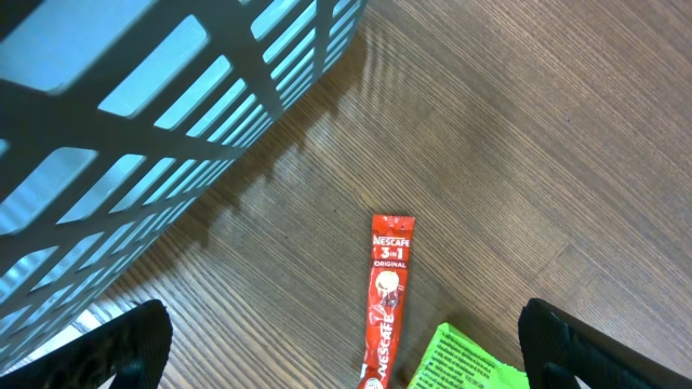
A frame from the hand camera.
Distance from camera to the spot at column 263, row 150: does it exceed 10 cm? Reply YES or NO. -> YES
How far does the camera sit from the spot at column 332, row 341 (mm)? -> roughly 291 mm
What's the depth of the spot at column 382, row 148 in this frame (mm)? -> roughly 291 mm
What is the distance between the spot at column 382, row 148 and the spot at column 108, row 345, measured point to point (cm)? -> roughly 24.3 cm
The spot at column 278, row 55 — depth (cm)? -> roughly 15.2 cm
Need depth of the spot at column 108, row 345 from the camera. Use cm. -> roughly 7.2 cm
